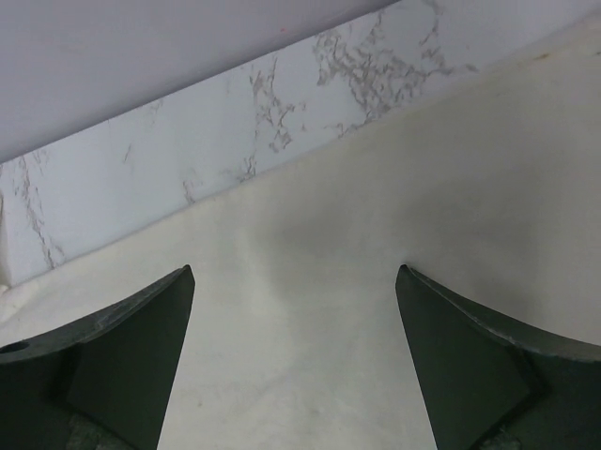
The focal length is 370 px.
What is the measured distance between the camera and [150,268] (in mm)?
219

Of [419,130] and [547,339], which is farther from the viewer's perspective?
[419,130]

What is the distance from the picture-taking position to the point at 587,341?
0.126 meters

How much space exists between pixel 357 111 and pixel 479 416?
123 millimetres

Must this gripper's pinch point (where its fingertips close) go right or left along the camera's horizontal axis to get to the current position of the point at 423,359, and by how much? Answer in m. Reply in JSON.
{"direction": "right", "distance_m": 0.043}

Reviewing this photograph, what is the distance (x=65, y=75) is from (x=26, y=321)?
0.658 ft

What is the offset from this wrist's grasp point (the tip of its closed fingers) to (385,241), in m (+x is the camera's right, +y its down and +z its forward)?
(0.039, -0.014, 0.008)

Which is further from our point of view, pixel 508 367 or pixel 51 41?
pixel 51 41

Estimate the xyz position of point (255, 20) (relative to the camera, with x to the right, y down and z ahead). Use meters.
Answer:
(-0.019, -0.091, 0.160)

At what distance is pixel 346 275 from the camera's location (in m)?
0.165

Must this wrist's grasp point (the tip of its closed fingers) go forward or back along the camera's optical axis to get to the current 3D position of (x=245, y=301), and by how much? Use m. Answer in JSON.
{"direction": "forward", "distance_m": 0.040}

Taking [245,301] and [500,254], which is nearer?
[500,254]

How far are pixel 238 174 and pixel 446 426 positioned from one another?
0.141 meters

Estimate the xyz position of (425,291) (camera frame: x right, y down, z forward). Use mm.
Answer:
(41, 21, 119)

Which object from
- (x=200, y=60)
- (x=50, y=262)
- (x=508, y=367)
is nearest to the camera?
(x=508, y=367)

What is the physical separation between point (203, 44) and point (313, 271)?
120 mm

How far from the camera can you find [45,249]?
267 millimetres

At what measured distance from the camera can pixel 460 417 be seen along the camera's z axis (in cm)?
9.4

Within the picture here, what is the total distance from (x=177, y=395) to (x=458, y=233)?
17.8 centimetres

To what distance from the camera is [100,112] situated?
0.231 meters

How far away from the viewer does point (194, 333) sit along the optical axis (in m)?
0.205

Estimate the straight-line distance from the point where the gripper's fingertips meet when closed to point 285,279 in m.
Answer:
0.031

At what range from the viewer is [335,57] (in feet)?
0.540

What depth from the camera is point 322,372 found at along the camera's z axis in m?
0.171

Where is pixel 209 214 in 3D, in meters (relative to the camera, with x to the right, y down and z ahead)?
(-0.048, -0.006, 0.199)

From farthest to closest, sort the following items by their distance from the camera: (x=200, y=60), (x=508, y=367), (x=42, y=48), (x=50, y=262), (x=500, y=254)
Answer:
(x=50, y=262), (x=200, y=60), (x=42, y=48), (x=500, y=254), (x=508, y=367)
